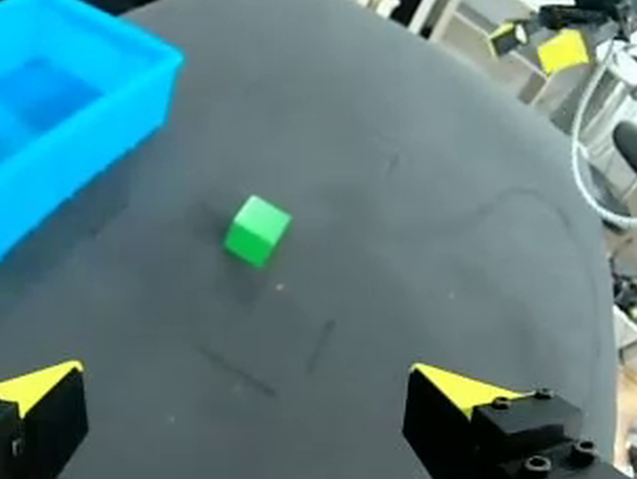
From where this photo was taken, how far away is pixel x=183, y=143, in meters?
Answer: 0.340 meters
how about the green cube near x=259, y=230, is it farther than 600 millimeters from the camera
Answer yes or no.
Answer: No
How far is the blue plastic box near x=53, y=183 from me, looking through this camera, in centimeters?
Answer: 23.5 centimeters
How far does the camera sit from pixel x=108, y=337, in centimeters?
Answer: 22.6 centimeters
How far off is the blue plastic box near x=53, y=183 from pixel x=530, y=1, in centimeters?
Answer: 267.0 centimeters
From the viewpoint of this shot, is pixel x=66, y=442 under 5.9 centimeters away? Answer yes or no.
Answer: No
